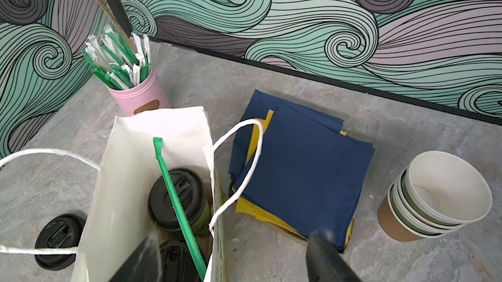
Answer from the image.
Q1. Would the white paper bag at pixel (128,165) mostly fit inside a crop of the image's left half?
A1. Yes

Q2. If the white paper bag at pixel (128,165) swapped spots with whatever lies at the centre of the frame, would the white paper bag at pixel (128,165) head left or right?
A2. Right

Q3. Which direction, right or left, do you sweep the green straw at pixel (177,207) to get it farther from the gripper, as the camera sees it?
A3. Left

